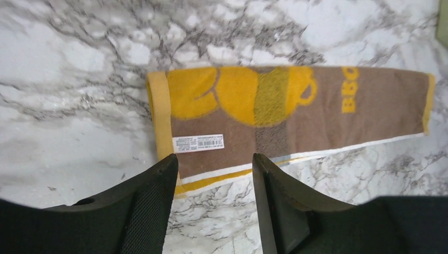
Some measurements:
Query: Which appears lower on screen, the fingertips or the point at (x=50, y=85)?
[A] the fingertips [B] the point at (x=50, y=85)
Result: [A]
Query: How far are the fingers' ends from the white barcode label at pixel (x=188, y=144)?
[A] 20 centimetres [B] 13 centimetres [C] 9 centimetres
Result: [C]
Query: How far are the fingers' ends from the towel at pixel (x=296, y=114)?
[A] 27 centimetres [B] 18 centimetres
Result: [B]
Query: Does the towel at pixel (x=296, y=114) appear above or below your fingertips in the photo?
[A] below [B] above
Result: [B]
